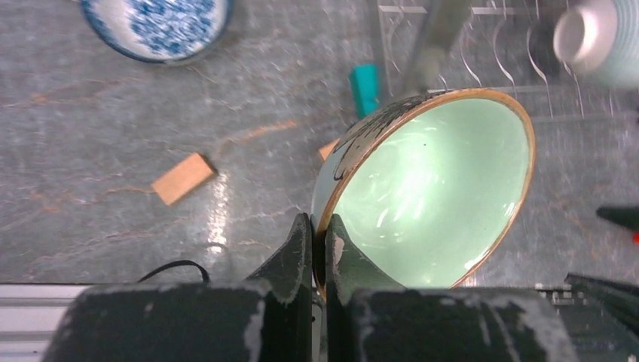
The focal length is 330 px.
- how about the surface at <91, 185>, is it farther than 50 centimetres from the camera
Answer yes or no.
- No
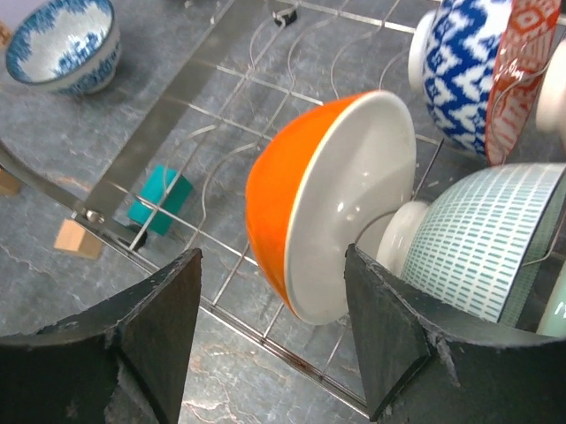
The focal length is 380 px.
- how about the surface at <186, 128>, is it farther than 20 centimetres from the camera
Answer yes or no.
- Yes
